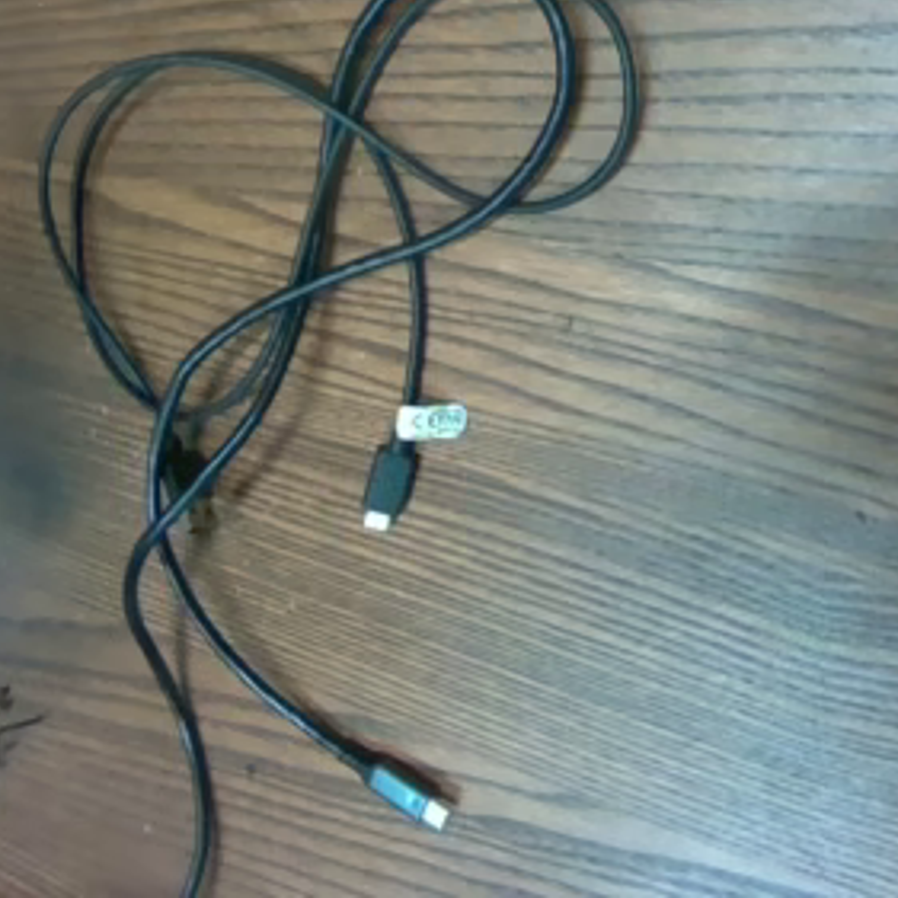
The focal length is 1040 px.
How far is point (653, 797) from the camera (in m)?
0.299
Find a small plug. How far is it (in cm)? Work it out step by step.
Location: (394, 471)
Edge pixels: (379, 528), (401, 442)
Apparent size = sqrt((401 - 379)**2 + (528 - 442)**2) = 89 px
Actual size ~ 2.8 cm
Distance = focal length * actual size / apparent size = 1040 * 2.8 / 89 = 32.7 cm
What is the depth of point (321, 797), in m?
0.352
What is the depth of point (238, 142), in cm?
33.0
